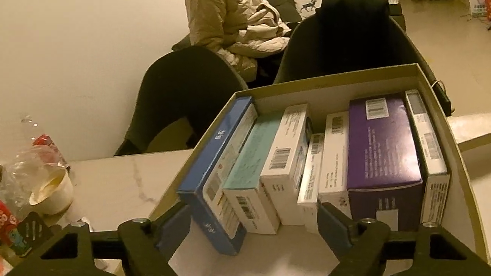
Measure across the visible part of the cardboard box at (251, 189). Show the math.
True span ≈ 13.2 cm
Edges: (250, 232), (253, 126)
Span in the image = √((253 - 250)² + (232 - 126)²) = 106 px
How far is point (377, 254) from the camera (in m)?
0.069
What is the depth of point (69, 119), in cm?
81.8
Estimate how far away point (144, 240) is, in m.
0.078
